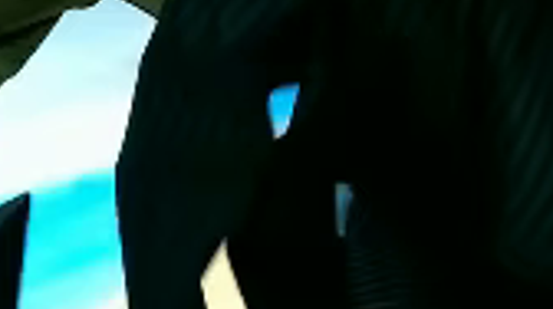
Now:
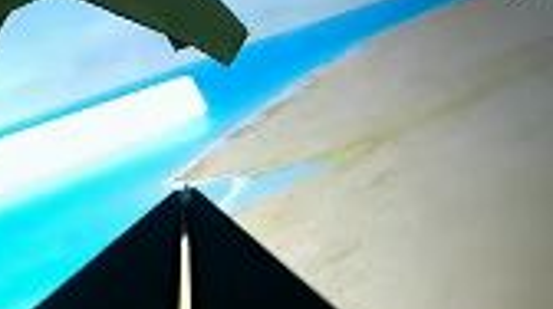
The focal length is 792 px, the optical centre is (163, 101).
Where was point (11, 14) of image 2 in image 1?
[64, 14]
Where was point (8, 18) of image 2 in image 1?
[61, 17]
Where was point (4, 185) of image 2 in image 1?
[47, 179]
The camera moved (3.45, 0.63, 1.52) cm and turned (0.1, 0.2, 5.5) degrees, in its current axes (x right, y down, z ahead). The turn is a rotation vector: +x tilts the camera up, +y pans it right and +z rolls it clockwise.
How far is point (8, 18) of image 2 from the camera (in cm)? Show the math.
In image 1: (61, 17)
Lens distortion: small
Corrected for the turn = (61, 17) rotated by (-0.1, -0.2, -5.5) degrees = (51, 29)
Shift in x = 51 - 8 = 43 px
Pixels from centre = 51 - 163 = -112 px
Depth = (focal length * move right - pixels from centre * move ahead) / shift = (792 * 3.45 - (-112) * 1.52) / 43 = (2732.4 - (-170.24)) / 43 = 2902.64 / 43 = 67.5 cm
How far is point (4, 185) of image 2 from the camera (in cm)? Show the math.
In image 1: (47, 179)
Lens distortion: small
Corrected for the turn = (47, 179) rotated by (-0.1, -0.2, -5.5) degrees = (52, 191)
Shift in x = 52 - 4 = 48 px
Pixels from centre = 52 - 163 = -111 px
Depth = (focal length * move right - pixels from centre * move ahead) / shift = (792 * 3.45 - (-111) * 1.52) / 48 = (2732.4 - (-168.72)) / 48 = 2901.12 / 48 = 60.4 cm
